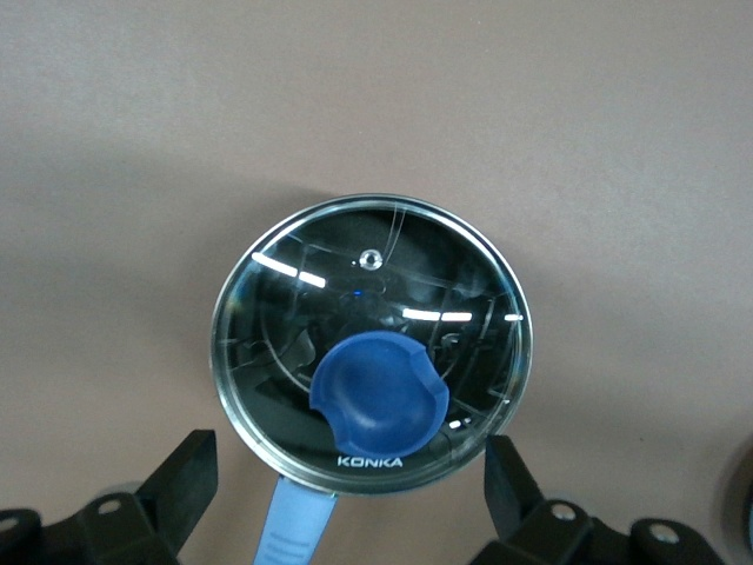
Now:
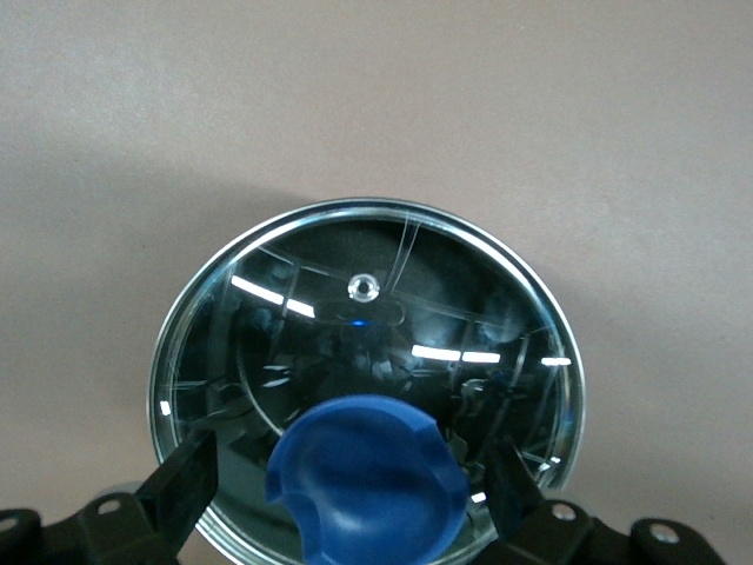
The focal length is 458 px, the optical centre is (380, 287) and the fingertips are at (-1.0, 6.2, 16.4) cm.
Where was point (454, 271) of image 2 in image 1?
[435, 246]
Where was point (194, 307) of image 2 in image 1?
[244, 279]
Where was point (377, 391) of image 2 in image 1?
[384, 329]
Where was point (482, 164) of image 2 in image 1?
[457, 160]
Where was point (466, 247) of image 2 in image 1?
[444, 229]
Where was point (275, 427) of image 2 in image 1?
[290, 374]
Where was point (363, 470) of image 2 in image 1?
[376, 384]
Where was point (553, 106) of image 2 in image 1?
[513, 112]
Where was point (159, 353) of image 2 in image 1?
[217, 317]
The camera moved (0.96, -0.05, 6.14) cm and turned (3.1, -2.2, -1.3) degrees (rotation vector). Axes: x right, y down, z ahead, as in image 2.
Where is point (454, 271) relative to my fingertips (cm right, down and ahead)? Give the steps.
Match in image 1: (435, 246)
Lens distortion: small
Without the rotation = (435, 246) rotated by (-3.1, 2.2, 1.3) degrees = (453, 272)
Disparity in x = 453 - 454 = -1 px, too small to triangulate
Depth ≈ 19.4 cm
Right of the camera = (x - centre x) * depth / focal length = (454 - 380) * 19.4 / 458 = 3.1 cm
Down from the camera = (y - centre y) * depth / focal length = (271 - 287) * 19.4 / 458 = -0.7 cm
From the fingertips = (right, down, depth) - fingertips = (3.1, -0.7, 19.4) - (-1.0, 6.2, 16.4) = (4.1, -6.9, 3.0) cm
If I closed now, would that point be between the fingertips? no
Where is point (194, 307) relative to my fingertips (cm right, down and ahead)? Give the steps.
Match in image 1: (244, 279)
Lens distortion: small
Without the rotation = (244, 279) rotated by (-3.1, 2.2, 1.3) degrees = (263, 301)
Disparity in x = 263 - 194 = 69 px
Pixels from centre = 263 - 380 = -117 px
Depth = (focal length * move right - pixels from centre * move ahead) / disparity = (458 * 0.96 - (-117) * 6.14) / 69 = (439.68 - (-718.38)) / 69 = 1158.06 / 69 = 16.8 cm
Right of the camera = (x - centre x) * depth / focal length = (194 - 380) * 16.8 / 458 = -6.8 cm
Down from the camera = (y - centre y) * depth / focal length = (307 - 287) * 16.8 / 458 = 0.7 cm
From the fingertips = (right, down, depth) - fingertips = (-6.8, 0.7, 16.8) - (-1.0, 6.2, 16.4) = (-5.8, -5.5, 0.4) cm
If I closed now, would that point be between the fingertips? no
